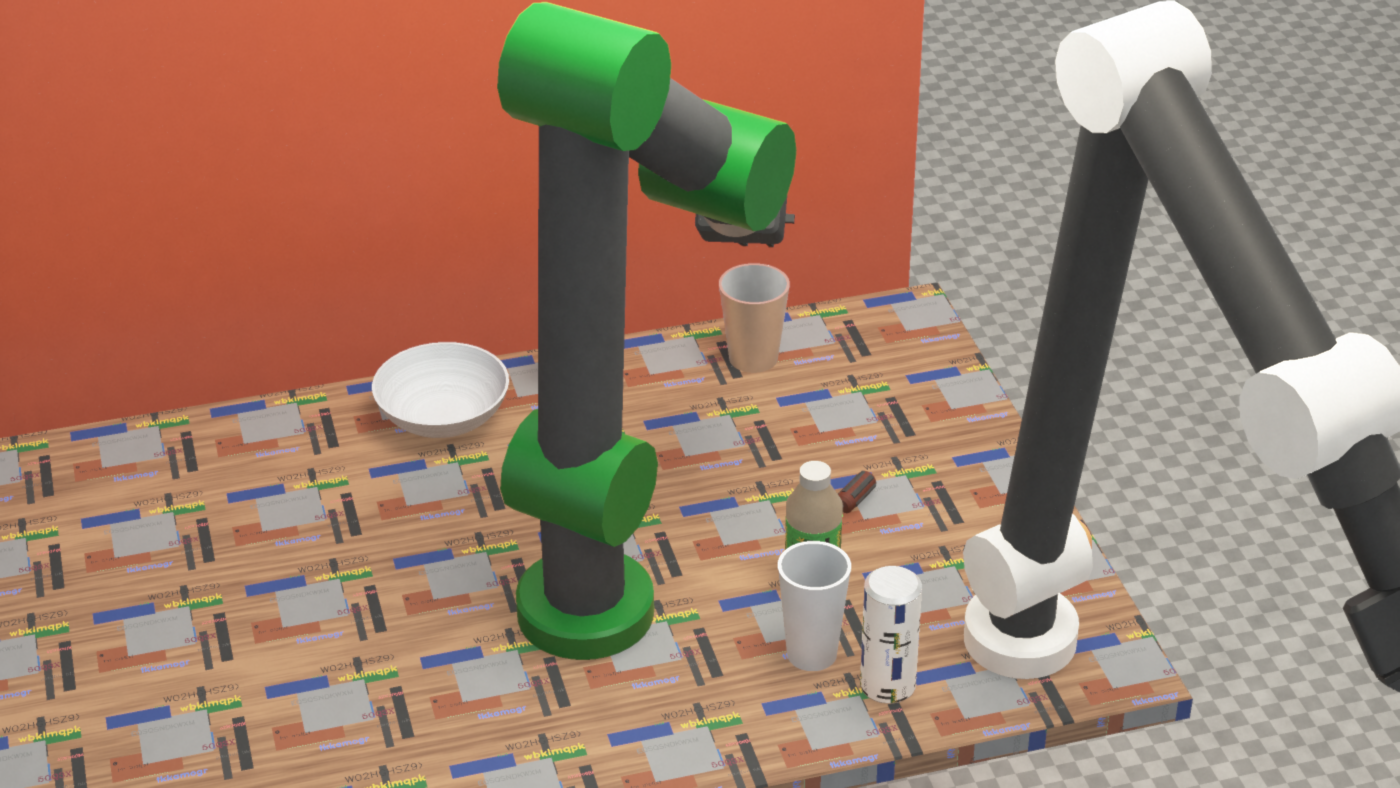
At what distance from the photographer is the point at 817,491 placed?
96.18 inches

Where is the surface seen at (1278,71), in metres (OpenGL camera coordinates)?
(1.119, 0.624, -4.878)

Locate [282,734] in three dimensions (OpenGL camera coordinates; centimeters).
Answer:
(-39.1, -31.9, -236.2)

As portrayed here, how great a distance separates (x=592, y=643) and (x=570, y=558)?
9.0 centimetres

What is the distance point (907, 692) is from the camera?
7.819ft

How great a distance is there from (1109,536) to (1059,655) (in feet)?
4.638

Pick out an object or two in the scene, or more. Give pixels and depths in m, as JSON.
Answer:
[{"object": "cup", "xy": [813, 602], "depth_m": 2.359}, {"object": "screwdriver", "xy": [857, 490], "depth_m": 2.606}]

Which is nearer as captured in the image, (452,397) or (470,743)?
(470,743)

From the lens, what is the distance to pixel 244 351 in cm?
288.6

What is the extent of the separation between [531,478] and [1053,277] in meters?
0.531

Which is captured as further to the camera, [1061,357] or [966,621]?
[966,621]

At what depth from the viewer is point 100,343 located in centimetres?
282.7

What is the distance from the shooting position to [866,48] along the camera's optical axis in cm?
286.9

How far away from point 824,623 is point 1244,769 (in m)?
1.234

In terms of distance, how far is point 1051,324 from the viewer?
2.163 m

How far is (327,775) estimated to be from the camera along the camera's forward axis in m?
2.319

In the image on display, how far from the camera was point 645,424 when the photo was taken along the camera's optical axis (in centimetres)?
273.1
